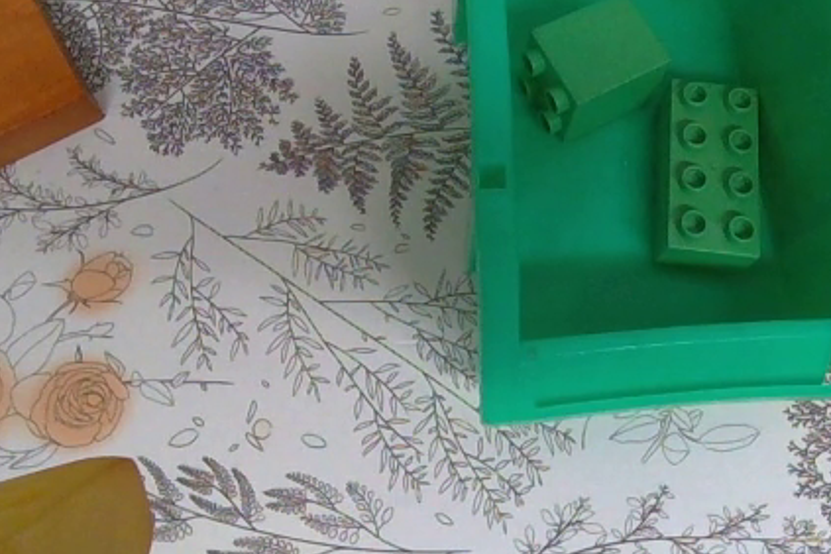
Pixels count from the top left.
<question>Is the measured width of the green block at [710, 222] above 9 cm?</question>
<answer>Nope</answer>
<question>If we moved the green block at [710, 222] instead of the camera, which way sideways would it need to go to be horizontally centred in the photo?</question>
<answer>left</answer>
